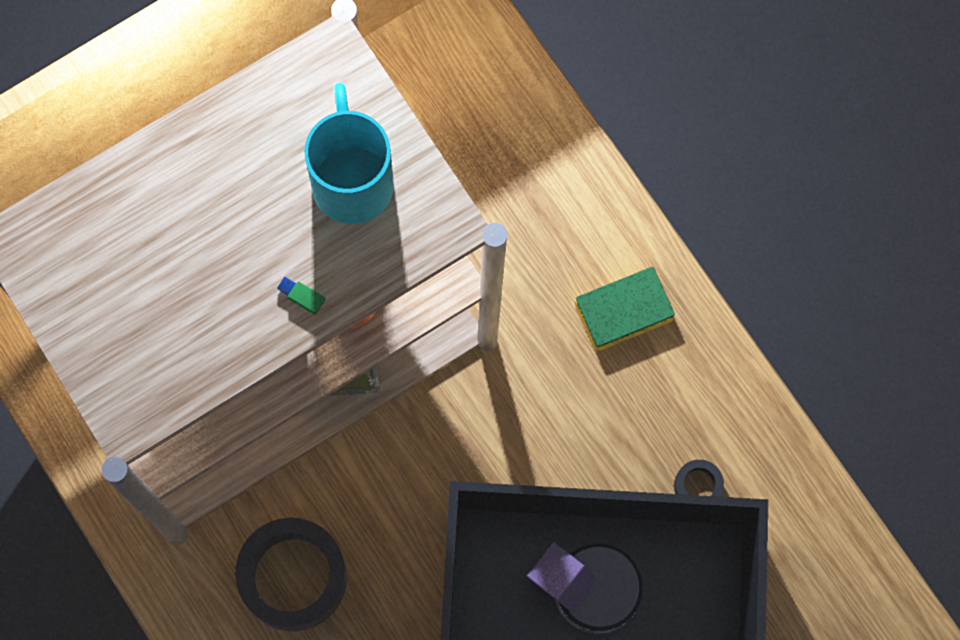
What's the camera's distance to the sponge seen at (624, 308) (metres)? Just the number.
2.03
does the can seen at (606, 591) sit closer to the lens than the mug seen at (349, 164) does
no
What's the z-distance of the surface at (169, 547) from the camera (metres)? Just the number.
2.00
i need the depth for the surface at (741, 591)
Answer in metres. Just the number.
1.98
